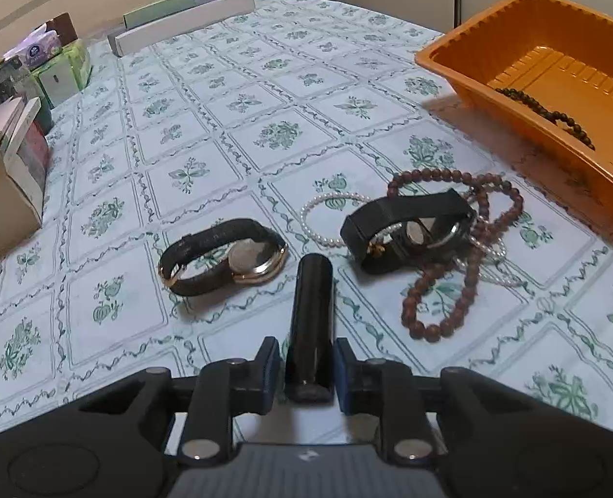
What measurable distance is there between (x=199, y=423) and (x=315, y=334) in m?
0.089

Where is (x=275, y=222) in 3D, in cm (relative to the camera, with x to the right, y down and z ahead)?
(-2.0, -1.8, 23.7)

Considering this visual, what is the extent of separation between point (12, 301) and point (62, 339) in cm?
9.1

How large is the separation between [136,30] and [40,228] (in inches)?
24.37

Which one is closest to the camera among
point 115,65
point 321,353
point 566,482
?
point 566,482

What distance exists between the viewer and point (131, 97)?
466 mm

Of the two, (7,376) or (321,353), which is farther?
(7,376)

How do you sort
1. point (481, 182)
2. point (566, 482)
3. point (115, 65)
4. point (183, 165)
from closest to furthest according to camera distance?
point (566, 482)
point (481, 182)
point (183, 165)
point (115, 65)

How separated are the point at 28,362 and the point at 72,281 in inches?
2.80

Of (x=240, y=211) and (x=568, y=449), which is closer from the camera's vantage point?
(x=568, y=449)

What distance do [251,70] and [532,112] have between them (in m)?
0.364

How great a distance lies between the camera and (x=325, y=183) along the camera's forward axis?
25.7 cm

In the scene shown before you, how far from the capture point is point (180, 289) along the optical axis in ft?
0.613

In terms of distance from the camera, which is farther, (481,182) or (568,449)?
(481,182)

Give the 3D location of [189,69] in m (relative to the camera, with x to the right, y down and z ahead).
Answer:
(-0.184, -0.285, 0.503)

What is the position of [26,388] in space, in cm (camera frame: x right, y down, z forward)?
(-18.1, 8.9, 16.9)

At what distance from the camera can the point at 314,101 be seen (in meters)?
0.351

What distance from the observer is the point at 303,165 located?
0.908 ft

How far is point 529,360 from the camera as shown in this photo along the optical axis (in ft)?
0.470

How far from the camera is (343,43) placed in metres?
0.485

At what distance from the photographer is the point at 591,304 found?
0.510ft

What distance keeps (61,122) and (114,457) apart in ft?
2.046

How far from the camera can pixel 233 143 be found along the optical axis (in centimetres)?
31.6
